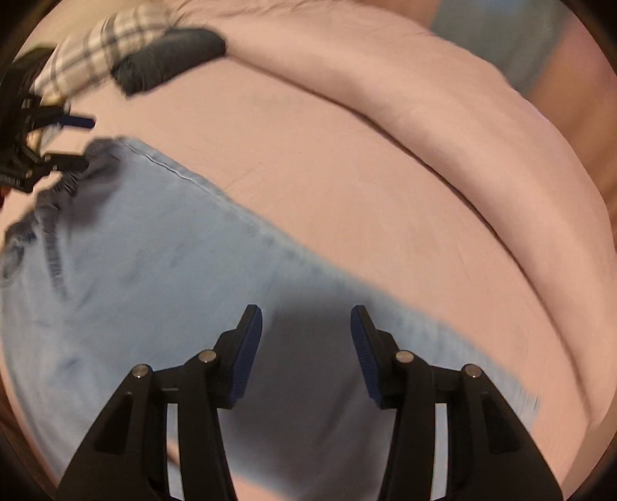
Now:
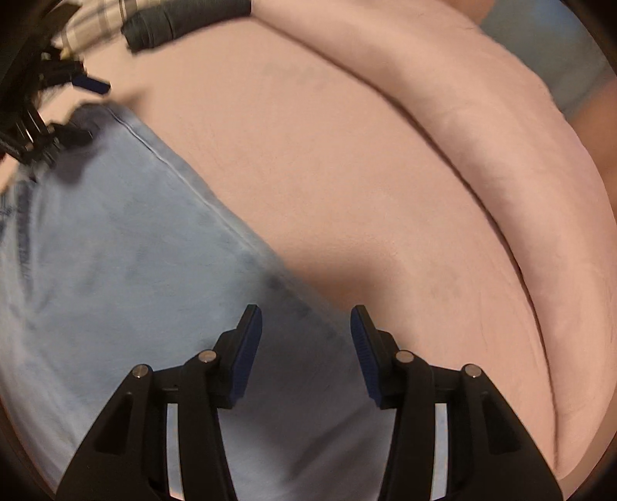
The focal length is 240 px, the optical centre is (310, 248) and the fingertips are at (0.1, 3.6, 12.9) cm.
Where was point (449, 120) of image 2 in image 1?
[403, 120]
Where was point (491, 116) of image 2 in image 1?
[438, 108]
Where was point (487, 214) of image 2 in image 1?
[451, 187]
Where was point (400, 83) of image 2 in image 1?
[361, 98]
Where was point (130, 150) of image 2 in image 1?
[154, 174]
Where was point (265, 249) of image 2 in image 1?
[280, 234]
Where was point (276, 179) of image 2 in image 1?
[278, 182]
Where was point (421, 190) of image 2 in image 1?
[392, 177]
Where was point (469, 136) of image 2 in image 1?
[422, 128]
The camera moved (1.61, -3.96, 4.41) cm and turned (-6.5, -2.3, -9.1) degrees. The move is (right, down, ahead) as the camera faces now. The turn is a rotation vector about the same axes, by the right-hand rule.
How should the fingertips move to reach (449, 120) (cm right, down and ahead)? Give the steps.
Match in image 1: (403, 120)
Lens distortion: too large to triangulate
Depth ≈ 18.3 cm
Right of the camera ≈ 13.7 cm
Down from the camera ≈ -12.6 cm
From the fingertips = (right, down, depth) - fingertips = (13.7, -12.6, 18.3) - (0.1, 3.6, 12.9) = (13.6, -16.2, 5.4) cm
Between the fingers? no
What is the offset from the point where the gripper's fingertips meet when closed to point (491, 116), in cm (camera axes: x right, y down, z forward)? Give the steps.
Match in image 1: (438, 108)
Lens distortion: too large to triangulate
Depth ≈ 15.3 cm
Right of the camera ≈ 17.3 cm
Down from the camera ≈ -12.6 cm
From the fingertips = (right, down, depth) - fingertips = (17.3, -12.6, 15.3) - (0.1, 3.6, 12.9) = (17.2, -16.2, 2.4) cm
Between the fingers? no
